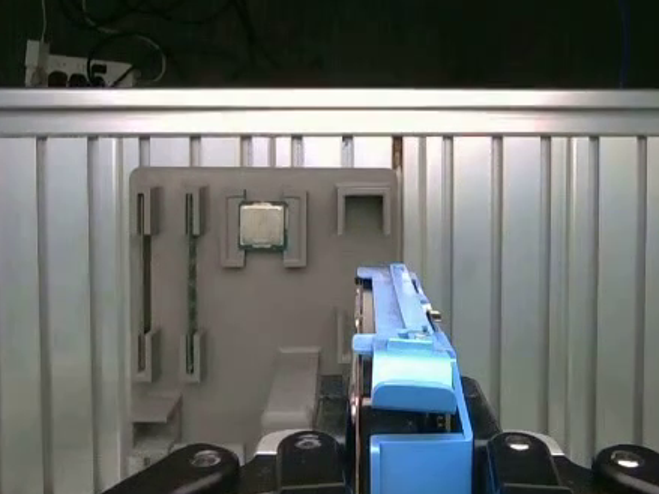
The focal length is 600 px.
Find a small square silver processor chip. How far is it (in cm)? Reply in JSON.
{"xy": [261, 218], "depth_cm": 45.0}
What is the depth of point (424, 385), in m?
0.13
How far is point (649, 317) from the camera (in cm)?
48.8
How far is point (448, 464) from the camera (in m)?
0.12
